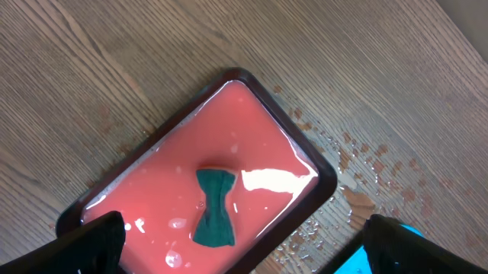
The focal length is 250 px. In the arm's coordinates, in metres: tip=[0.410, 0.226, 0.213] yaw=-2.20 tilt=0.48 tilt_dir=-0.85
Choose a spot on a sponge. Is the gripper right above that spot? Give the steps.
Sponge: pixel (214, 232)
Where the gripper would land: (224, 166)
Error right in the image ≈ -0.011 m
Error up in the image ≈ -0.073 m
Image right, in the arm's axes = (cos(yaw), sin(yaw)) = (cos(-2.20), sin(-2.20)) = (-0.589, -0.808)
Image up, in the arm's axes = (-sin(yaw), cos(yaw)) = (0.808, -0.589)
Move = error right × image right + error up × image up = -0.011 × (-0.589, -0.808) + (-0.073) × (0.808, -0.589) = (-0.053, 0.052) m
New position = tip + move = (0.410, 0.226) + (-0.053, 0.052) = (0.357, 0.278) m
Length of the move = √((-0.053)² + 0.052²) = 0.074 m
Lined up (within 0.02 m)? 0.074 ≥ 0.02, so no
